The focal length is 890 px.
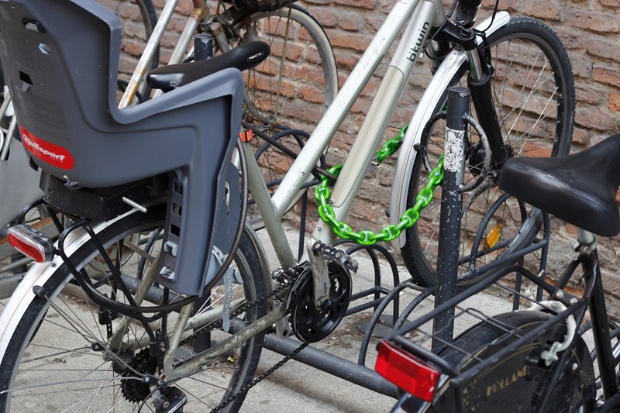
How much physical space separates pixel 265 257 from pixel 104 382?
0.61 metres

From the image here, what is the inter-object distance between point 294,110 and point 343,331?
1.19m

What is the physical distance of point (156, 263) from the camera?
221cm

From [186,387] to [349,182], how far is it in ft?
3.05

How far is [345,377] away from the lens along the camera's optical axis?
8.85 feet

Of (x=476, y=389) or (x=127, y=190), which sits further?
(x=127, y=190)

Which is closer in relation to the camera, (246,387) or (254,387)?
(246,387)

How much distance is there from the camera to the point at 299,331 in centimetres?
255

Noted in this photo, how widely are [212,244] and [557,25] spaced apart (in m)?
1.90

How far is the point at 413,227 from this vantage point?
287 cm

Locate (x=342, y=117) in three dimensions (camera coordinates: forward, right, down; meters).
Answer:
(2.58, 0.09, -0.26)

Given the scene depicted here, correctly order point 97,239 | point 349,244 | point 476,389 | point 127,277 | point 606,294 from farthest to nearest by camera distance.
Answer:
point 349,244, point 606,294, point 127,277, point 97,239, point 476,389

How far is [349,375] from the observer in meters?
2.68

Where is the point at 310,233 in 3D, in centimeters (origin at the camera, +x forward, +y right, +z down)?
(438, 0, 13)

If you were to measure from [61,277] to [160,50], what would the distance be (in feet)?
8.61

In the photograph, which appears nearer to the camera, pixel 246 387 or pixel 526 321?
pixel 526 321

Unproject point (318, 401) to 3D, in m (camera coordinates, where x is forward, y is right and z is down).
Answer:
(2.94, 0.03, 0.64)

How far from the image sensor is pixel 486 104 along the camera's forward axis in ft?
9.36

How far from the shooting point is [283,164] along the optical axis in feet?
14.0

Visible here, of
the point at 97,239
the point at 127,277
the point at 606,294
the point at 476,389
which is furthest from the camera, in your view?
the point at 606,294

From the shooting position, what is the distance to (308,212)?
425 centimetres

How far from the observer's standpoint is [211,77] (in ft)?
6.55

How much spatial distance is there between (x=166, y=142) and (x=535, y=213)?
70.7 inches
